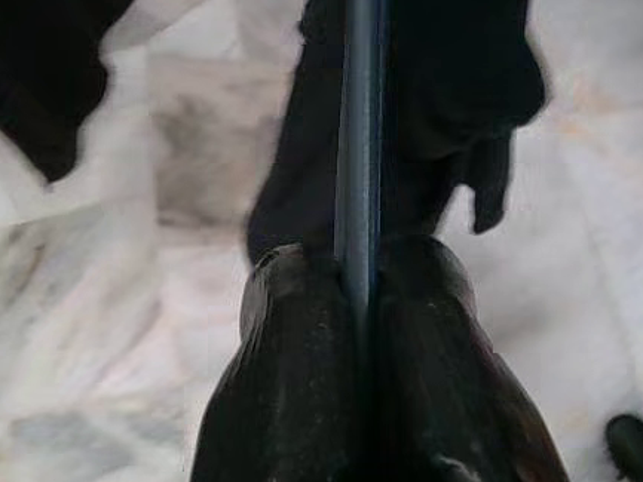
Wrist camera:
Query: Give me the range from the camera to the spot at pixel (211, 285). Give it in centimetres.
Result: 86.5 cm
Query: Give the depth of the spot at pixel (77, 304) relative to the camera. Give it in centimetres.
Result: 87.6 cm
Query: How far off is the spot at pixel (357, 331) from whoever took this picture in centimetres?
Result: 7.4 cm
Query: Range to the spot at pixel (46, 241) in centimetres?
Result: 91.7 cm
